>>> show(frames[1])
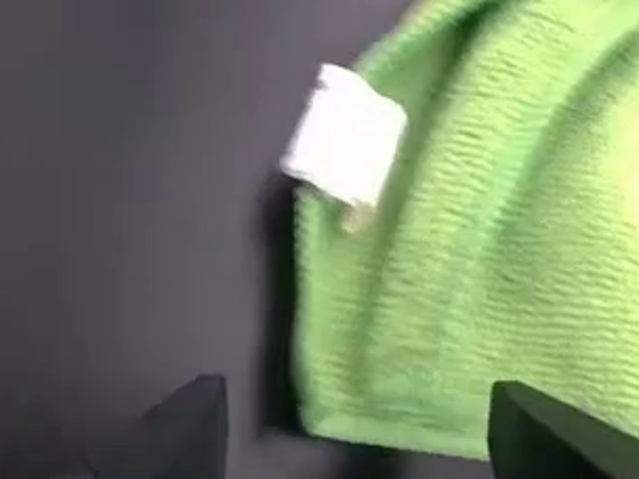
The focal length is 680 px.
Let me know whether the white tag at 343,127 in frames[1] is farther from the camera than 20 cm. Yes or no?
No
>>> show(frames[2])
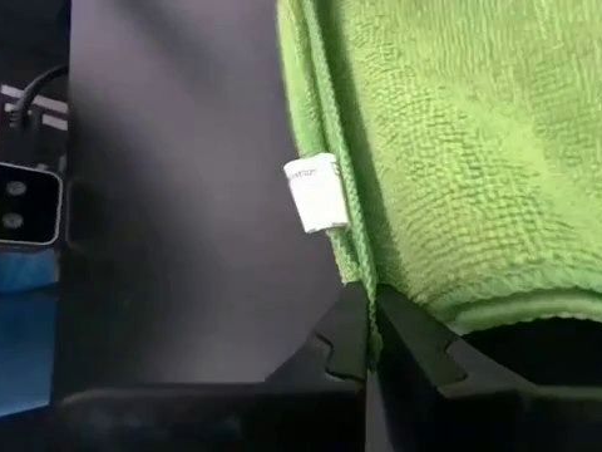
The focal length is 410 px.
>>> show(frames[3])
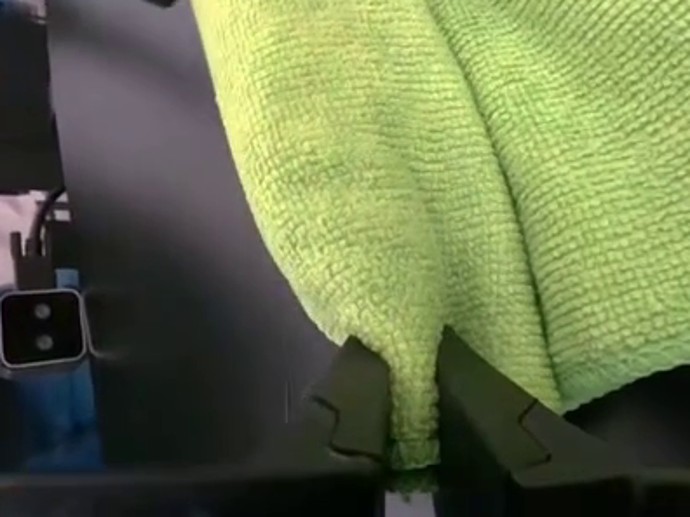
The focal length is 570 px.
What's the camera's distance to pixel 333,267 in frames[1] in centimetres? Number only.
13
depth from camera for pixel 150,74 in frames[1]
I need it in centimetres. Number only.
14
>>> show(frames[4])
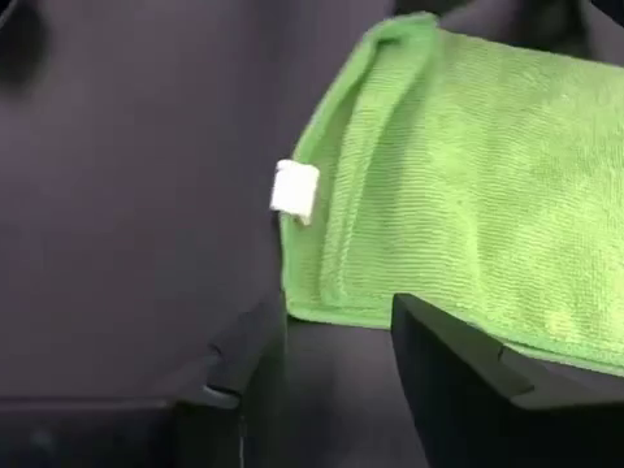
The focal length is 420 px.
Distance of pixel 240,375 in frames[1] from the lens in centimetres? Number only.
12
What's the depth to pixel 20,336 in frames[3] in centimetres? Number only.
32
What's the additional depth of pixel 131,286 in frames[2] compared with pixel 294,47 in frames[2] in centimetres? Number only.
7
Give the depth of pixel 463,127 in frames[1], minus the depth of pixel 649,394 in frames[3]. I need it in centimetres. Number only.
2
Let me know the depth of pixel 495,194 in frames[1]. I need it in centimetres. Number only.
13
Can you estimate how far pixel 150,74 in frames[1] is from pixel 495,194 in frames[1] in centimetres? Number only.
7
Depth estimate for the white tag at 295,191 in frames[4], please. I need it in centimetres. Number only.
18
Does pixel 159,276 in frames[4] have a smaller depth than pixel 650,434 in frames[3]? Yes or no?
No
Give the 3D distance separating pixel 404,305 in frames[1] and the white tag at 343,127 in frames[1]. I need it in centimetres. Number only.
3
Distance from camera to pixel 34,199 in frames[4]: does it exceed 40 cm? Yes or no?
No
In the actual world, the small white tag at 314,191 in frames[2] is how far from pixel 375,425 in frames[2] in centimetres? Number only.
7
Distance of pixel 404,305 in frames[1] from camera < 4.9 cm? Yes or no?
No
